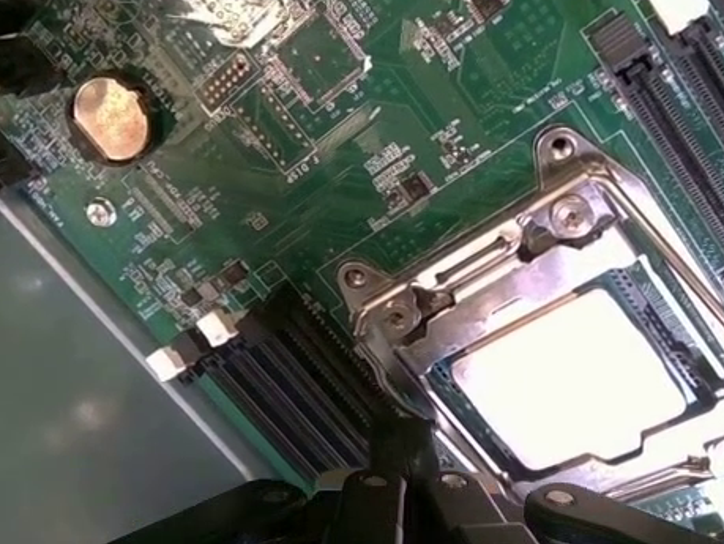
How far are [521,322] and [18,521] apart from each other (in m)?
0.116

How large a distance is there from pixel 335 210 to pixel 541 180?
0.047 m

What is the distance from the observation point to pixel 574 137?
0.127 meters

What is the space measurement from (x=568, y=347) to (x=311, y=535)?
0.234ft

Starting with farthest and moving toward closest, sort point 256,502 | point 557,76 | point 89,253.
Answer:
point 89,253 > point 557,76 > point 256,502

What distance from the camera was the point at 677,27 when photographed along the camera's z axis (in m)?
0.100

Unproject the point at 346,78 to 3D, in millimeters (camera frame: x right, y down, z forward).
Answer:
(-3, -42, 133)

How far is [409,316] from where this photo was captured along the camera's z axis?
0.147 meters

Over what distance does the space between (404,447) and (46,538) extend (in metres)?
0.078

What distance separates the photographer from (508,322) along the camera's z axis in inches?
5.58

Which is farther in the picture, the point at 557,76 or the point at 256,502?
the point at 557,76

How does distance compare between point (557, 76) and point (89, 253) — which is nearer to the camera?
point (557, 76)

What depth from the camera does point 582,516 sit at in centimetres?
9.8

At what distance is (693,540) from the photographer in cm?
9.0

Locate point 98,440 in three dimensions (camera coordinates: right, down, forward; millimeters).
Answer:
(-65, 41, 150)

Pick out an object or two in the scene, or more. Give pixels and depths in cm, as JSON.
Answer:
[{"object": "silver cpu cover", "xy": [473, 289], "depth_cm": 14.1}, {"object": "coin battery", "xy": [112, 117], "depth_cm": 14.3}]

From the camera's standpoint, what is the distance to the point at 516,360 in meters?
0.145

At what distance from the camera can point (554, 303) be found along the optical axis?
137mm
